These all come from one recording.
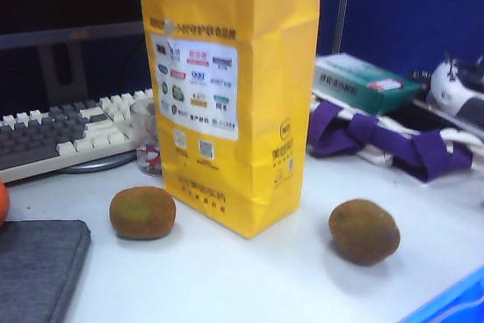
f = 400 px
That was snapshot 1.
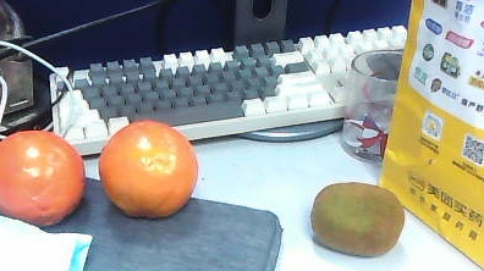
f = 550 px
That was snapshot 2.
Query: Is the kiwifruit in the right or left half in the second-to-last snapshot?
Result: left
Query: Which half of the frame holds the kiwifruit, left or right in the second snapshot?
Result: right
